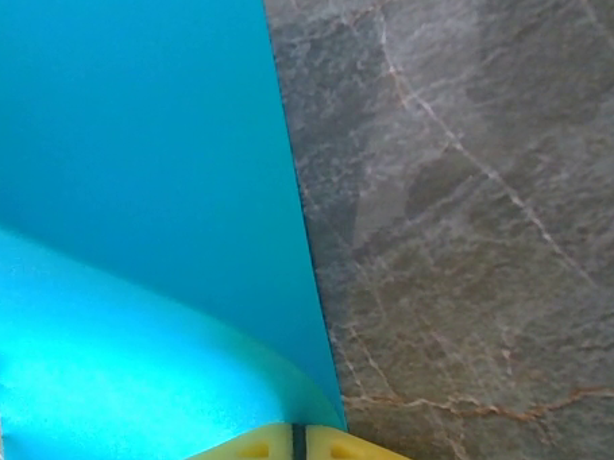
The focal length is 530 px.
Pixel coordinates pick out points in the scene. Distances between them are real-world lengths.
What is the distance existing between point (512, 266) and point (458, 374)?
0.060ft

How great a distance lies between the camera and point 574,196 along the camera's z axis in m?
0.061

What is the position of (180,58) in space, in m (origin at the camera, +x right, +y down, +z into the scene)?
(-0.018, -0.024, 0.076)

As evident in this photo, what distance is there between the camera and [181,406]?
101mm

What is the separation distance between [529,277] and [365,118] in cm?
2.9

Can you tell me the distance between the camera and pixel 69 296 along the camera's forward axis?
105 mm

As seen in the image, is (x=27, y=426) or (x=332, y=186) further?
(x=27, y=426)

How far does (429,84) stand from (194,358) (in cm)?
6.2

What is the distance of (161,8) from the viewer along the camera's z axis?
0.246 feet

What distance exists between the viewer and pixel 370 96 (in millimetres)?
67

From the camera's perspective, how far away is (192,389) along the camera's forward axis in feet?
0.321

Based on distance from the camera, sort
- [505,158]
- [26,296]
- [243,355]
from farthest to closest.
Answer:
[26,296], [243,355], [505,158]

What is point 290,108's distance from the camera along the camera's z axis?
0.072 m

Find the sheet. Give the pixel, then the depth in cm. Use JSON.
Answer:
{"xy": [72, 134], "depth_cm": 9.0}

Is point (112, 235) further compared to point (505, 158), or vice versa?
point (112, 235)

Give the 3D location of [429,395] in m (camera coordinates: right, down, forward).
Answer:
(0.018, 0.025, 0.077)

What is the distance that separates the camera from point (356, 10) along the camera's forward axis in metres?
0.065

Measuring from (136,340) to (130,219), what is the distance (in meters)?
0.025
